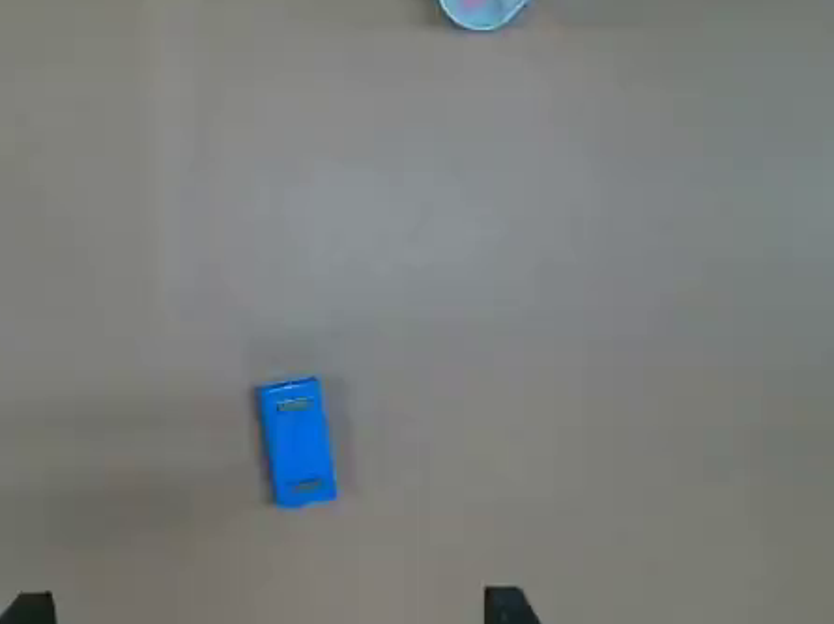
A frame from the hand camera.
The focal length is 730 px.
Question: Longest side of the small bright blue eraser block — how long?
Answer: I make the small bright blue eraser block about 11 cm.

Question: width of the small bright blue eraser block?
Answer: My estimate is 5 cm.

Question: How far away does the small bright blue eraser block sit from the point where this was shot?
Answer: I'd estimate 62 cm.

